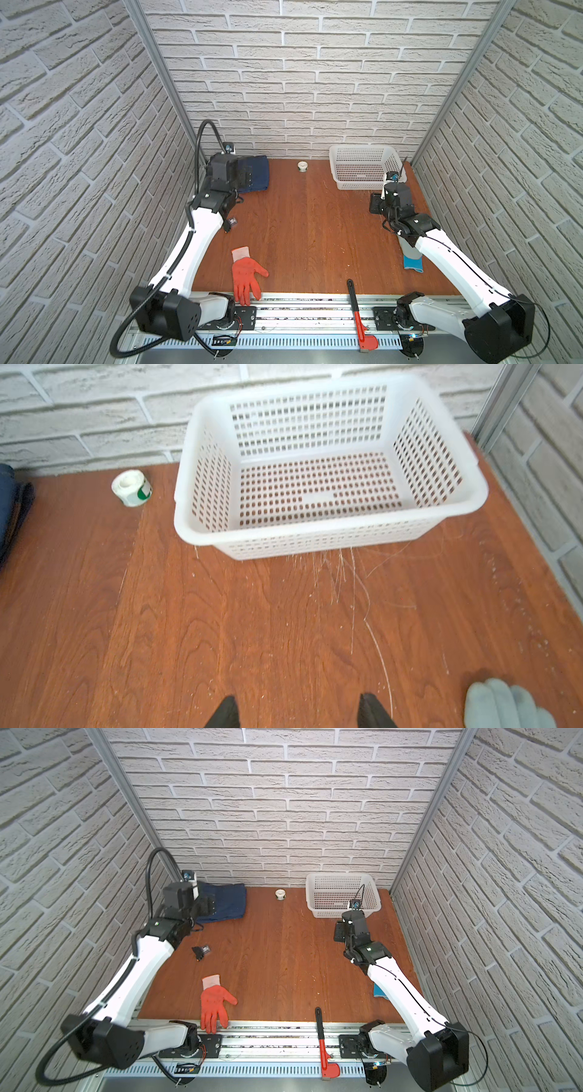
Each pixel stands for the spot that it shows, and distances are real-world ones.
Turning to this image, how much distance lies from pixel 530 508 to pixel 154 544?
60.8 centimetres

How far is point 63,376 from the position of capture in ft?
1.321

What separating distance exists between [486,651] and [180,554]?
0.422m

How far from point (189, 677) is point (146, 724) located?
6.0cm

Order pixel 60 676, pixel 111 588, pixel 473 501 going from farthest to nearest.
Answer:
pixel 111 588
pixel 60 676
pixel 473 501

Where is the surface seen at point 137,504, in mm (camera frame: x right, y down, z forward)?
(-260, -64, 462)

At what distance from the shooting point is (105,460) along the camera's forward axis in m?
0.511

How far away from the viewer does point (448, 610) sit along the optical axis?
325mm

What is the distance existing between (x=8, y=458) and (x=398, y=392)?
0.681m

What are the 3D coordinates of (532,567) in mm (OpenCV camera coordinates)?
(325, 27, 345)

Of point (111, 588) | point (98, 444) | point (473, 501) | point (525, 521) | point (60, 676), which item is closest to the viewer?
point (473, 501)

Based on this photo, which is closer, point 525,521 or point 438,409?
point 438,409

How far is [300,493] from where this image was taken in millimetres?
448

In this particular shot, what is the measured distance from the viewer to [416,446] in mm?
401

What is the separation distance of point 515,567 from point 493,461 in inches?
9.97

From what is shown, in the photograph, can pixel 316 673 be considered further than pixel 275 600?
No

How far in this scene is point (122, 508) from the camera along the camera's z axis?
1.513 feet

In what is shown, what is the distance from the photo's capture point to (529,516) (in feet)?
1.411

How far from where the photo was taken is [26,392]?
1.370 ft

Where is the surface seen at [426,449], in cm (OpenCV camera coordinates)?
(19.3, -12.8, 37.9)

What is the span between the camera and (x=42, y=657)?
34.1 centimetres

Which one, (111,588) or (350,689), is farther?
(111,588)

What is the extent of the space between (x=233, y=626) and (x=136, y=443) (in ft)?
1.208
